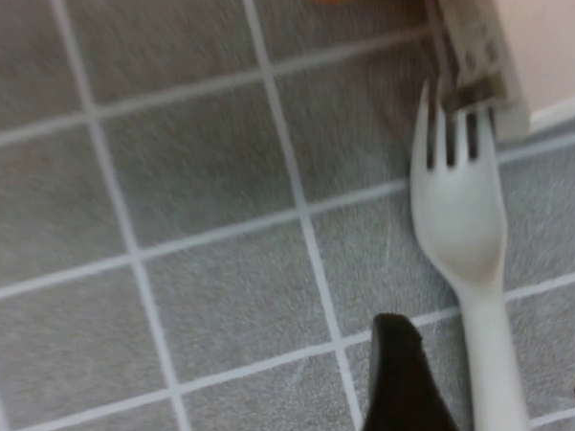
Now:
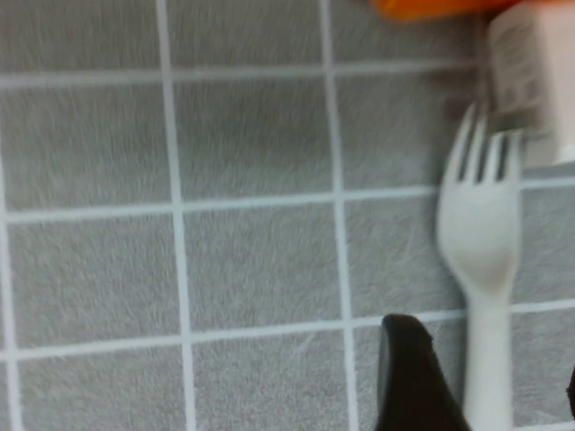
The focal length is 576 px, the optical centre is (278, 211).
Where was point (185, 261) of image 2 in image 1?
[155, 311]
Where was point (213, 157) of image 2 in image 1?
[163, 197]
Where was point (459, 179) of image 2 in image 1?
[429, 167]
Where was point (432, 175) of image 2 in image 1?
[400, 168]
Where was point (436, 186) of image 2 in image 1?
[406, 179]
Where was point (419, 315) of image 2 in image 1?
[413, 319]
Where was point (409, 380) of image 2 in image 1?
on the gripper
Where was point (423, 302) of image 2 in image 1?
[414, 305]
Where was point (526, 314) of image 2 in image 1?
[529, 296]
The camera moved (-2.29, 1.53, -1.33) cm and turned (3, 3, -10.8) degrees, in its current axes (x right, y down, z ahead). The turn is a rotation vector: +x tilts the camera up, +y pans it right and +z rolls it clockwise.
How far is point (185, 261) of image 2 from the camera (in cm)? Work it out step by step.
In image 1: (155, 311)
Lens distortion: small
Corrected for the turn = (155, 311) rotated by (-3, -3, 10.8) degrees = (102, 315)
Shift in x = 102 − 185 = -83 px
Pixels from centre = 102 − 278 = -176 px
Depth = (focal length × move right − pixels from centre × move ahead) / shift = (576 × (-2.29) − (-176) × (-1.33)) / (-83) = (-1319.04 − 234.08) / (-83) = -1553.12 / (-83) = 18.7 cm
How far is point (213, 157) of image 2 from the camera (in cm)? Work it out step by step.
In image 1: (163, 197)
Lens distortion: small
Corrected for the turn = (163, 197) rotated by (-3, -3, 10.8) degrees = (133, 203)
Shift in x = 133 − 213 = -80 px
Pixels from centre = 133 − 278 = -145 px
Depth = (focal length × move right − pixels from centre × move ahead) / shift = (576 × (-2.29) − (-145) × (-1.33)) / (-80) = (-1319.04 − 192.85) / (-80) = -1511.89 / (-80) = 18.9 cm
